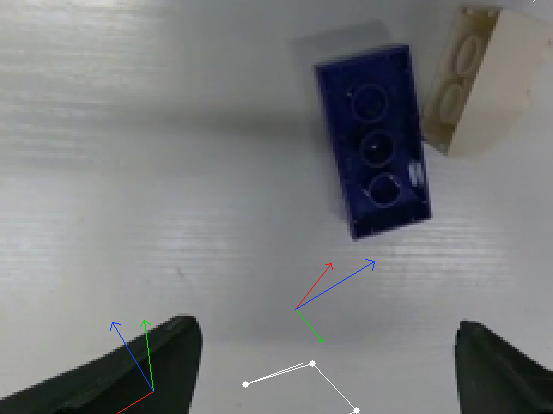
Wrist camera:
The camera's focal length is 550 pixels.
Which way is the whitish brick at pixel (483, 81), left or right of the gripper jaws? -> Right.
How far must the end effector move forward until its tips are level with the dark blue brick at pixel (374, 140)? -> 7.5 centimeters.
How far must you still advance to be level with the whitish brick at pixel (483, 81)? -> 7.2 centimeters.
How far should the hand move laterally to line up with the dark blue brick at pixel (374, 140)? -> Right: 1.6 centimeters.
